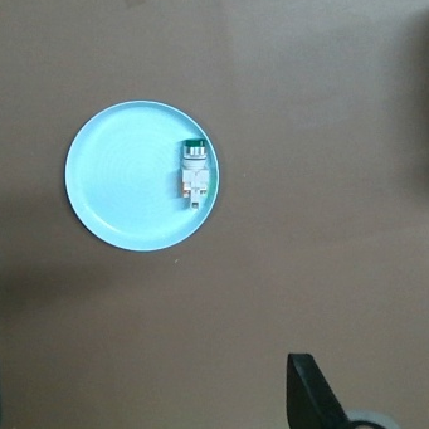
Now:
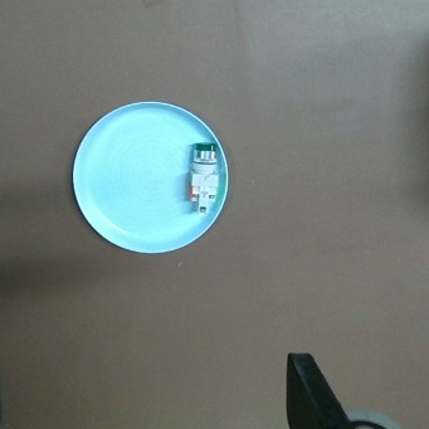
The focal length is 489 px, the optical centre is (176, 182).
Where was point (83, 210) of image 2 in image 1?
[77, 212]
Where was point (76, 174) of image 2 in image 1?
[68, 176]
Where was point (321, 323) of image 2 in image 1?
[320, 313]
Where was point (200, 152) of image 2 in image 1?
[190, 148]
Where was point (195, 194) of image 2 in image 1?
[187, 190]
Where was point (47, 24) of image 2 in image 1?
[32, 29]
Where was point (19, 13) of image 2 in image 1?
[4, 20]
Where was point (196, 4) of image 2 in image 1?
[179, 2]
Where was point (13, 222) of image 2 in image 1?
[9, 227]
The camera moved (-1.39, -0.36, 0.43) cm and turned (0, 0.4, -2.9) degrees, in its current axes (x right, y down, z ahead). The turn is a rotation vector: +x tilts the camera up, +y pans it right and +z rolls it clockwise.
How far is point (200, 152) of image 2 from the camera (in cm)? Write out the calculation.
Match in image 1: (190, 148)
Lens distortion: small
Corrected for the turn = (190, 148) rotated by (0, -0.4, 2.9) degrees = (188, 149)
Disparity in x = 188 - 200 = -12 px
Pixels from centre = 188 - 176 = 12 px
Depth = (focal length * move right - pixels from centre * move ahead) / disparity = (489 * (-1.39) - 12 * 0.43) / (-12) = (-679.71 - 5.16) / (-12) = -684.87 / (-12) = 57.1 cm
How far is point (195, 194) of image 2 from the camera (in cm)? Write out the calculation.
Match in image 1: (187, 190)
Lens distortion: small
Corrected for the turn = (187, 190) rotated by (0, -0.4, 2.9) degrees = (183, 190)
Disparity in x = 183 - 195 = -12 px
Pixels from centre = 183 - 176 = 7 px
Depth = (focal length * move right - pixels from centre * move ahead) / disparity = (489 * (-1.39) - 7 * 0.43) / (-12) = (-679.71 - 3.01) / (-12) = -682.72 / (-12) = 56.9 cm
